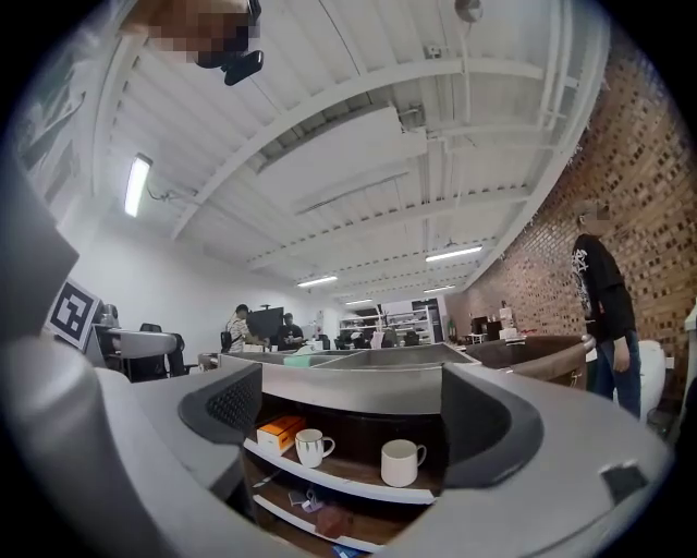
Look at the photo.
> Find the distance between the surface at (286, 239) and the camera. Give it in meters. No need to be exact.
Its depth is about 2.99m.
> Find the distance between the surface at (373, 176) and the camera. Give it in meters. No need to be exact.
Its depth is about 1.50m.
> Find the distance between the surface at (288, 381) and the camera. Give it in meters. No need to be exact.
Its depth is about 0.32m.
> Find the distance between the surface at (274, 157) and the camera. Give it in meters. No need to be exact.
Its depth is about 1.31m.
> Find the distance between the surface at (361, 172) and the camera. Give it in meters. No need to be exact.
Its depth is about 1.43m.
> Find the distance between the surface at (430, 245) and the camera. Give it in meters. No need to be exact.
Its depth is about 3.65m.
